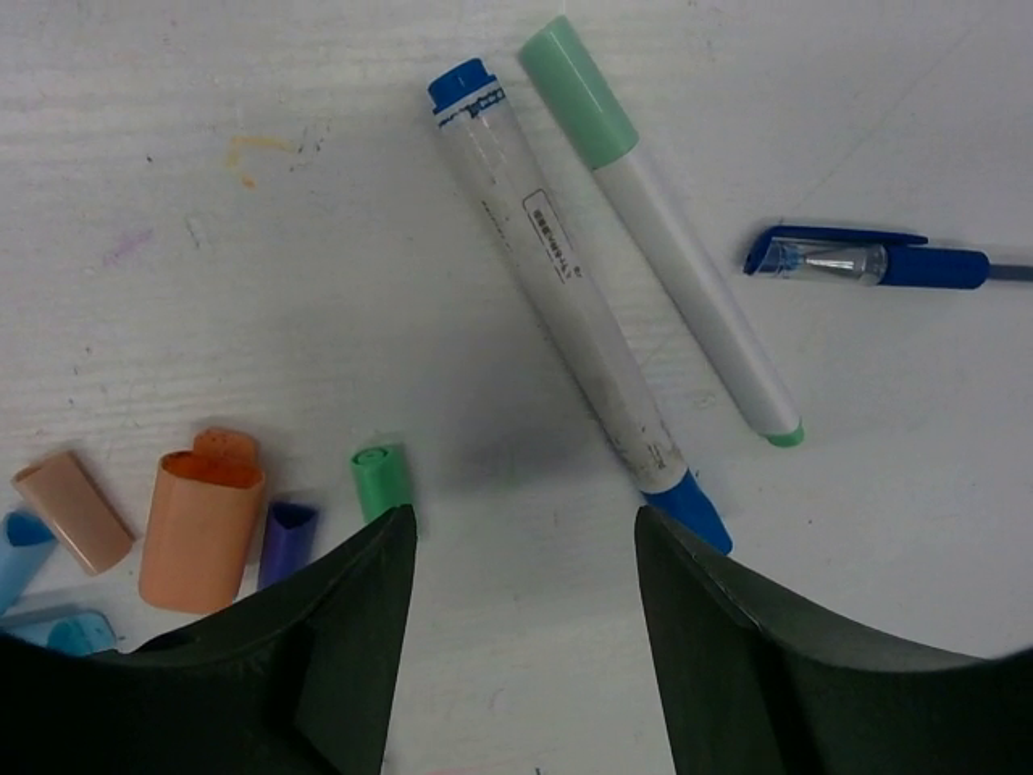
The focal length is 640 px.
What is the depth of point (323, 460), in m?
0.166
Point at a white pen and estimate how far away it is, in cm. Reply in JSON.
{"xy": [560, 68], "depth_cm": 13.2}
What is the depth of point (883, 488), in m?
0.198
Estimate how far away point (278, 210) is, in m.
0.142
